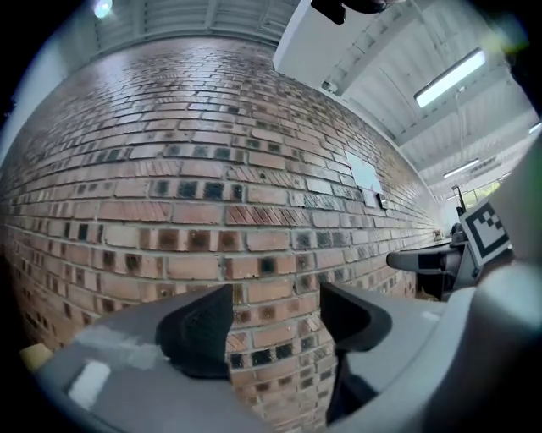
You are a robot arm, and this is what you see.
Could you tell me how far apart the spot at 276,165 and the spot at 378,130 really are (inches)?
Around 72.0 in
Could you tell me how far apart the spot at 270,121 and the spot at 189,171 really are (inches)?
Around 14.7 in
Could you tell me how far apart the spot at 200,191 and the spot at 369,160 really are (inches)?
Around 37.6 in
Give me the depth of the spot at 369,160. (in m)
Around 0.685 m
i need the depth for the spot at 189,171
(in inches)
Around 11.2 in
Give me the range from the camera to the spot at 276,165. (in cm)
Around 38.6 cm
